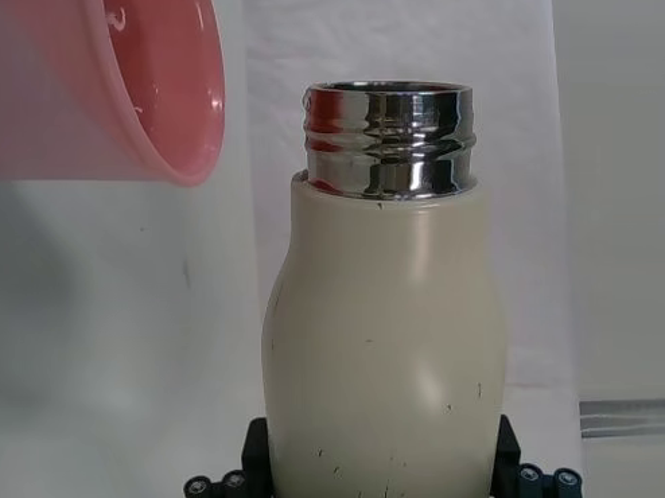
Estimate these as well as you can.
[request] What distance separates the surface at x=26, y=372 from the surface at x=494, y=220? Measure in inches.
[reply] 17.3 in
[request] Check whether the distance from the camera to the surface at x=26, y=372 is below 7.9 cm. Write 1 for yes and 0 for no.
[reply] 0
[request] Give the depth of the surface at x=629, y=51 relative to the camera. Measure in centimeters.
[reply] 71.8 cm
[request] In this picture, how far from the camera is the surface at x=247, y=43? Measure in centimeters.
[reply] 56.2 cm
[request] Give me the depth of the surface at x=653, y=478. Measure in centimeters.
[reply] 72.3 cm
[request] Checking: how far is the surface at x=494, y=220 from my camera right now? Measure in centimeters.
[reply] 52.7 cm
